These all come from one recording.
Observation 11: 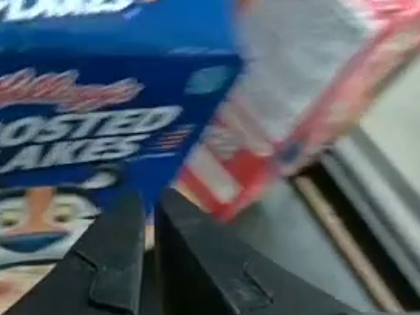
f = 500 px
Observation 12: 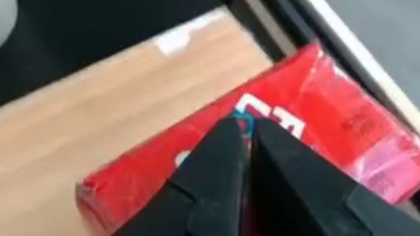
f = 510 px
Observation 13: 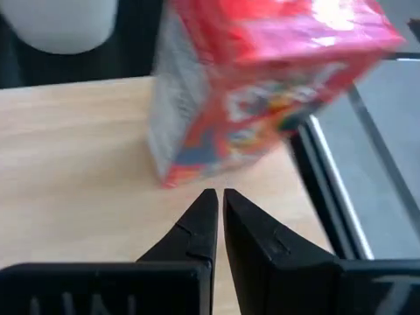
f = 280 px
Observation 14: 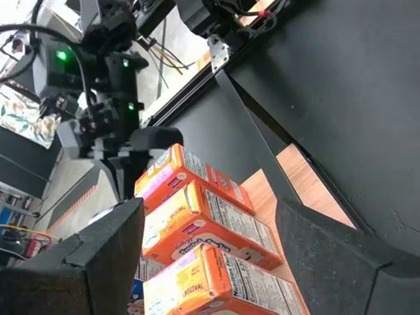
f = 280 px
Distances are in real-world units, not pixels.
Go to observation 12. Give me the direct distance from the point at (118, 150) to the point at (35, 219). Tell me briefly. My estimate is 1.9 inches.
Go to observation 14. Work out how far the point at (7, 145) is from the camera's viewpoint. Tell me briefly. 183.7 inches.
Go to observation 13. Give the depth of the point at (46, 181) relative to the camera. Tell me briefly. Roughly 6.5 inches.
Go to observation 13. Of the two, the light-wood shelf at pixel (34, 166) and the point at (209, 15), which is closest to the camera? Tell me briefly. The point at (209, 15), it seems.
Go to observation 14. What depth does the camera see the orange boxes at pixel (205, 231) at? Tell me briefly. Approximately 9.3 inches.
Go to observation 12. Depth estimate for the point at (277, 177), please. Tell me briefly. Looks like 3.2 inches.
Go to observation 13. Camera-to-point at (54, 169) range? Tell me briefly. Somewhere near 6.6 inches.
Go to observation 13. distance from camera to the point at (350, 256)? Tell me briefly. The depth is 8.7 inches.
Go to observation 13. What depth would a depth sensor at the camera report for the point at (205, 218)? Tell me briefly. Its depth is about 3.1 inches.
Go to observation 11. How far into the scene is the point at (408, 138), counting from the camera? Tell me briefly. Close to 69.6 inches.
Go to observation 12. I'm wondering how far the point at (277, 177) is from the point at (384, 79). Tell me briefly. Roughly 9.7 inches in a straight line.
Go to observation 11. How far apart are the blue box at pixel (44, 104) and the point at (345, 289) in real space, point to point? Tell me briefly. Roughly 8.9 inches.
